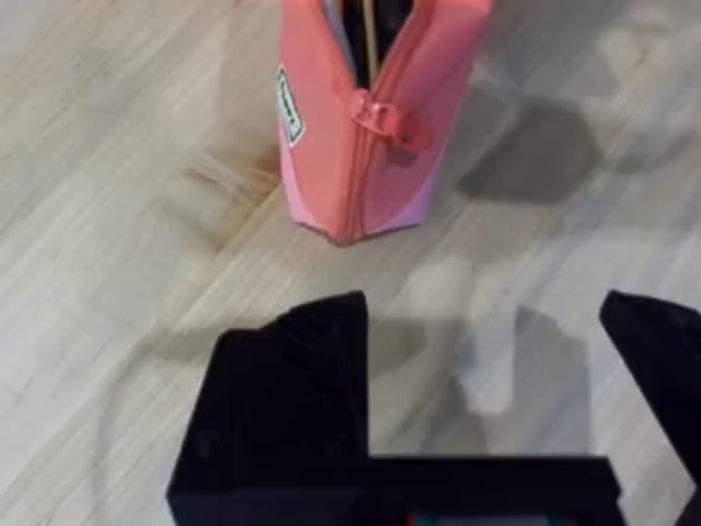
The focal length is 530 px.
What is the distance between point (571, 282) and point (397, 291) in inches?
4.03

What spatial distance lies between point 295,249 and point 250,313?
0.04 meters

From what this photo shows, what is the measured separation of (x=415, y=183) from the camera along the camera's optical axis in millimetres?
268

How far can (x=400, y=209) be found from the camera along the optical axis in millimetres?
275

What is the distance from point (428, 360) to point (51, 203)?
22.2 centimetres

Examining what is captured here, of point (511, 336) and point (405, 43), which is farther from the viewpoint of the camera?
point (511, 336)

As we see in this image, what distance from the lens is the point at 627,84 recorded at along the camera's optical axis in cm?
33.2

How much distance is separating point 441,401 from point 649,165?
0.633 ft

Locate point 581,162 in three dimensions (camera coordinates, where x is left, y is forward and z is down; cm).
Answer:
(-14.1, 31.9, -6.1)

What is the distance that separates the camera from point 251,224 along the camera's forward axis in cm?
29.8

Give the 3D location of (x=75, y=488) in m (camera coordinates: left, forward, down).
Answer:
(0.137, 0.268, 0.113)

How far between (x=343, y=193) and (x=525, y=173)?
0.13 metres

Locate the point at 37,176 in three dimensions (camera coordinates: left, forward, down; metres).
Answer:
(0.170, 0.295, -0.047)

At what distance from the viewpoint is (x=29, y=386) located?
27.5cm

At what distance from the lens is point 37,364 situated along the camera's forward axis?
27.8 centimetres

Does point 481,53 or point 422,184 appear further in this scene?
point 481,53

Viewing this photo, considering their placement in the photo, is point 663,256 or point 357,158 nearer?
point 357,158

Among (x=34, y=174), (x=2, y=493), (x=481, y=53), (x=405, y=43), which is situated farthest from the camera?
(x=481, y=53)

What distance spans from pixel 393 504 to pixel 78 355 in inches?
9.17

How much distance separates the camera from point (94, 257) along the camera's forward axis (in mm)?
289

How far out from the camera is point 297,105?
255 millimetres

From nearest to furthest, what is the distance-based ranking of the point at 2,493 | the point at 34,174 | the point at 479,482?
1. the point at 479,482
2. the point at 2,493
3. the point at 34,174

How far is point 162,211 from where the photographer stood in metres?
0.30
